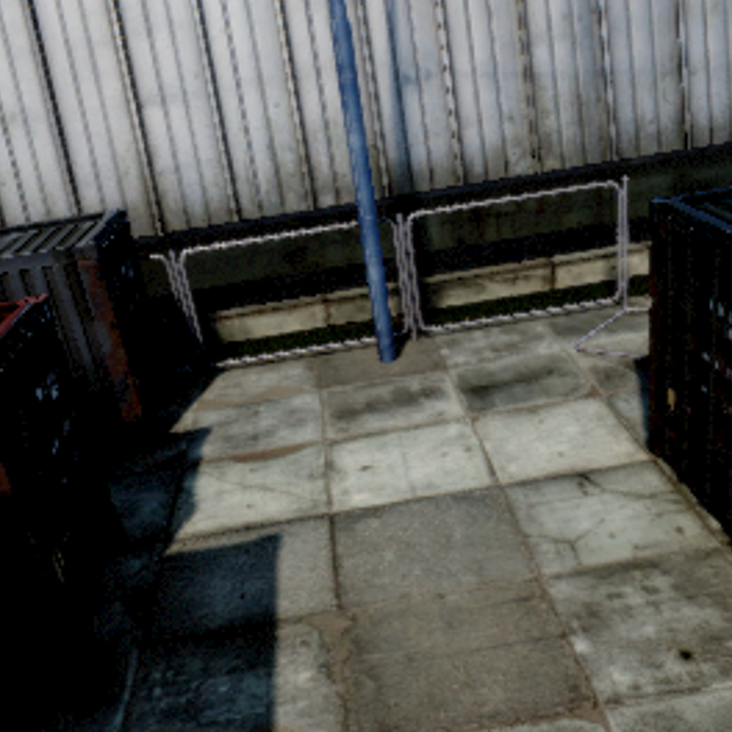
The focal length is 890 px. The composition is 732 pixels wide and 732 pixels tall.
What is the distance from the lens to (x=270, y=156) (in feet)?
56.6

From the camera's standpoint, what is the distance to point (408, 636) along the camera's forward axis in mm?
8086

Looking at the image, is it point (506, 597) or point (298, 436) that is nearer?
point (506, 597)

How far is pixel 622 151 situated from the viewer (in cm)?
1748

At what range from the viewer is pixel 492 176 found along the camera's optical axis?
17435 mm

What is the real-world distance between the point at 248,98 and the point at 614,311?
7.70 m

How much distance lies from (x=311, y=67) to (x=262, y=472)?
8.62m

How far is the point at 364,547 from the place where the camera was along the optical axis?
9.66 metres

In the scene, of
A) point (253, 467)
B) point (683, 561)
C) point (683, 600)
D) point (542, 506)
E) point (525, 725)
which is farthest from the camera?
point (253, 467)

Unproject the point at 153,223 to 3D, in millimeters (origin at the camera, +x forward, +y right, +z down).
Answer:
(17275, -3974, -2558)

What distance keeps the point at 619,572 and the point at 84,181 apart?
12738 mm

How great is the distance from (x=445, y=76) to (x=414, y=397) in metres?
6.93

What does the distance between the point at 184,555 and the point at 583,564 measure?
4.49m

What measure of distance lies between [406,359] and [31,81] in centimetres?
853

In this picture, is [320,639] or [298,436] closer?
[320,639]

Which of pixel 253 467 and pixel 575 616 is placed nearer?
pixel 575 616

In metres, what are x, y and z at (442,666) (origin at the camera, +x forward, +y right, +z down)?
(7.61, 0.68, 2.71)

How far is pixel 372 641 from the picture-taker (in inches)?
318

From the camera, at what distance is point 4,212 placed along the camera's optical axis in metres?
17.1

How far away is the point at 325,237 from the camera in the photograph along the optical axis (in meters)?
17.5

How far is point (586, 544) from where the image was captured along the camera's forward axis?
9.08 meters

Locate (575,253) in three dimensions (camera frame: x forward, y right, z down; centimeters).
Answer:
(1759, 408, -206)

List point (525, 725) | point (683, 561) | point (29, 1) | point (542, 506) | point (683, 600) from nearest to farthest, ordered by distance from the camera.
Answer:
point (525, 725) → point (683, 600) → point (683, 561) → point (542, 506) → point (29, 1)
